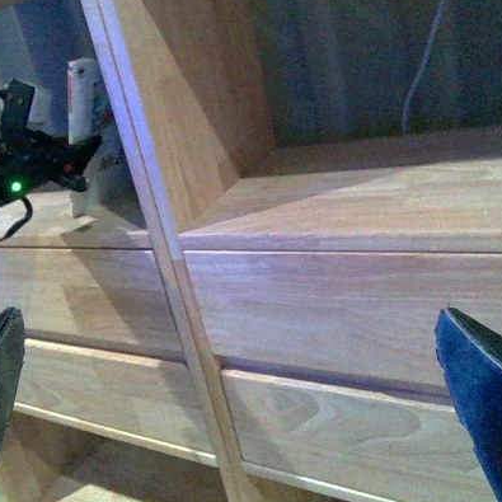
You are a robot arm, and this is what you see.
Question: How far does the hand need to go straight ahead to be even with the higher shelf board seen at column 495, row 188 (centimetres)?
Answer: 31.1

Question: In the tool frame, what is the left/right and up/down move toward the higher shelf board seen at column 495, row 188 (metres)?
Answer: right: 0.258, down: 0.130

